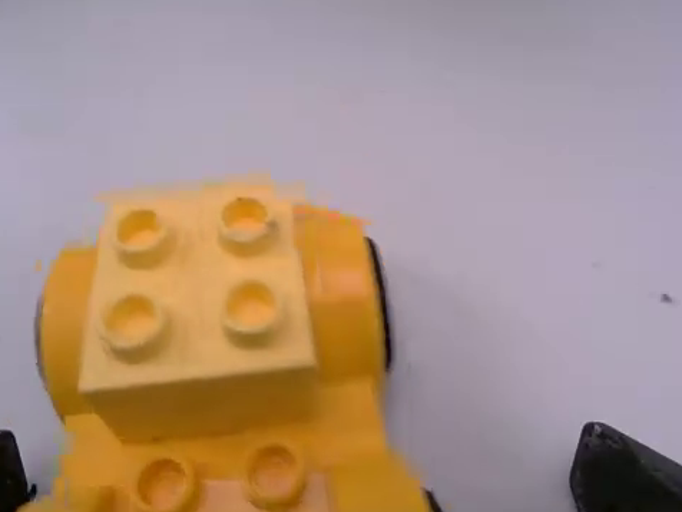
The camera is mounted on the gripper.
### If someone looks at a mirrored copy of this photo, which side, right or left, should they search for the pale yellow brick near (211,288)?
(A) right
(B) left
(A) right

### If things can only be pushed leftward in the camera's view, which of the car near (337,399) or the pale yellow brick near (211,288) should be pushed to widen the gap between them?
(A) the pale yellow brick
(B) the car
(A) the pale yellow brick

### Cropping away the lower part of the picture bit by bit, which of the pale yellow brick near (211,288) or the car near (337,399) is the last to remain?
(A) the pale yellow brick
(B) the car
(A) the pale yellow brick

